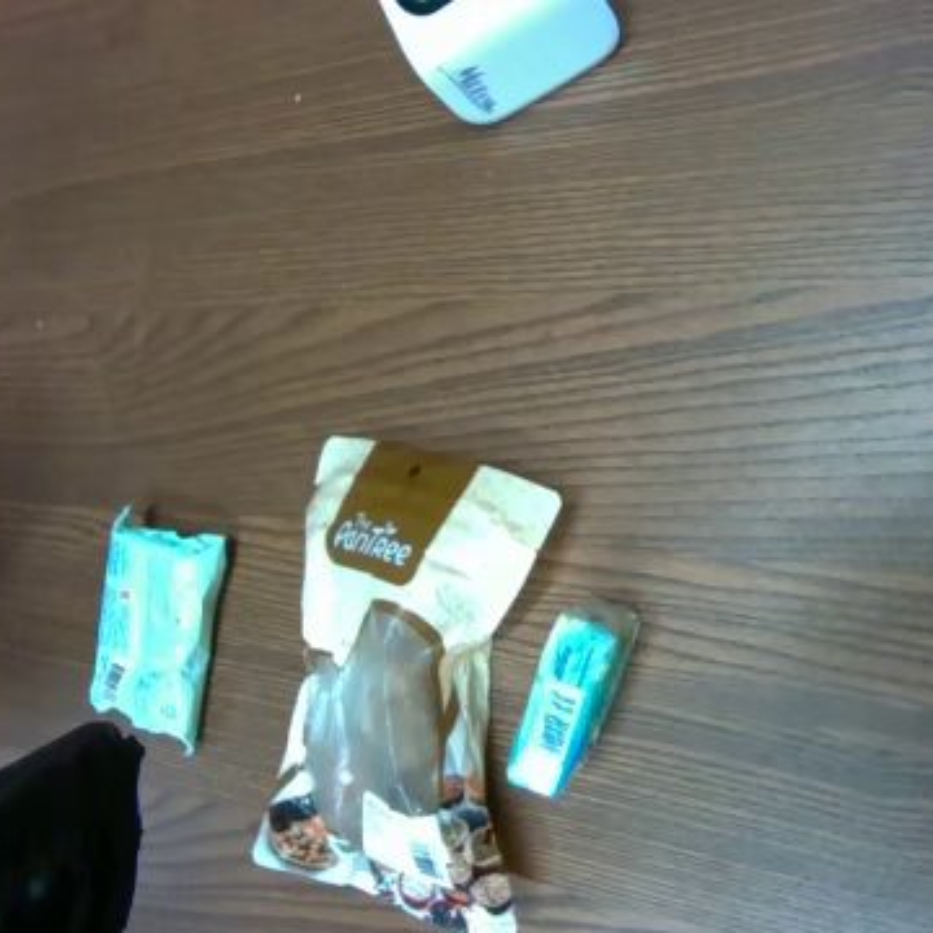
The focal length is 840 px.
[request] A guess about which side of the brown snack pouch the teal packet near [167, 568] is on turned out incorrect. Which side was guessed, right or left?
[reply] Right.
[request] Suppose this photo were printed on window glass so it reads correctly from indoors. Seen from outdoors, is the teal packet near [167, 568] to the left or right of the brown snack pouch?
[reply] Right.
